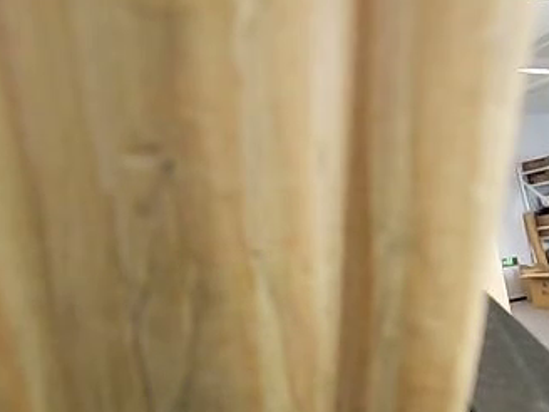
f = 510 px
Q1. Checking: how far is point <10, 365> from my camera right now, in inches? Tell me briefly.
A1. Approximately 1.9 inches.

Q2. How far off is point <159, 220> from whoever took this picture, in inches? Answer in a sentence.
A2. It's about 1.9 inches away.

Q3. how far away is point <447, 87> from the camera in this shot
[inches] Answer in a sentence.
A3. It's 1.9 inches away.

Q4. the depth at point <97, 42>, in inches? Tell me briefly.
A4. Close to 1.6 inches.

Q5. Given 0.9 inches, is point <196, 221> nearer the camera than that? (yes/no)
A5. No

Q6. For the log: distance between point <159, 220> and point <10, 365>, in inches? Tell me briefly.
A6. About 0.8 inches apart.

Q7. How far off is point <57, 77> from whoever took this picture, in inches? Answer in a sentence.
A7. Point <57, 77> sits about 1.6 inches away.

